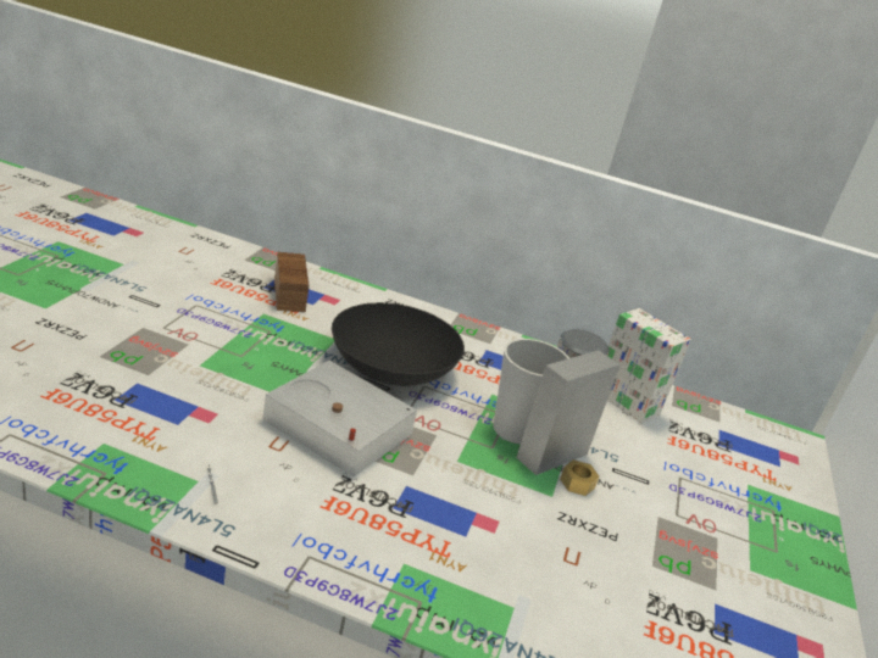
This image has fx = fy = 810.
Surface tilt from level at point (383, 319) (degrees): 53
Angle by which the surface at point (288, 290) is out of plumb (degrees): 0
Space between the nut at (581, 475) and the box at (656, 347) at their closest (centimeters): 17.2
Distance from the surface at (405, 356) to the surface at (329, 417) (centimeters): 23.9
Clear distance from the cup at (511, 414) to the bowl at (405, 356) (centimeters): 6.8
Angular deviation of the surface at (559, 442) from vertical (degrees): 0
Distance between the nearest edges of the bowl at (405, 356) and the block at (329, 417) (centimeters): 1.7
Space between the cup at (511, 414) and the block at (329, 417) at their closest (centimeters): 11.1
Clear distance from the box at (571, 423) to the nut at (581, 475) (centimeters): 1.4
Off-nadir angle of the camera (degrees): 61
